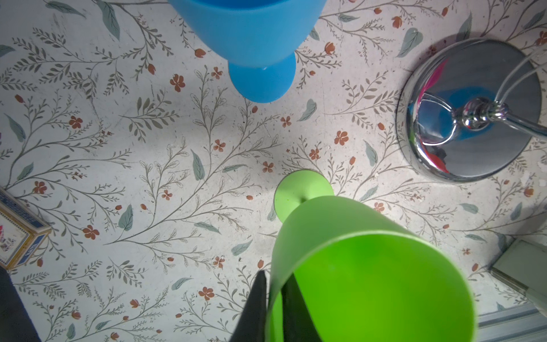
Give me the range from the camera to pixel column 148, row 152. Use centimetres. around 22.9 cm
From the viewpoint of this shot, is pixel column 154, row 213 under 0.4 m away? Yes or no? yes
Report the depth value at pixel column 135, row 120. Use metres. around 0.223 m
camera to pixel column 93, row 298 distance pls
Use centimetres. around 25.7 cm
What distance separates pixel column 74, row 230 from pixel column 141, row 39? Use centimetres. around 23.3 cm
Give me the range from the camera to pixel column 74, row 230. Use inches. around 9.5 in
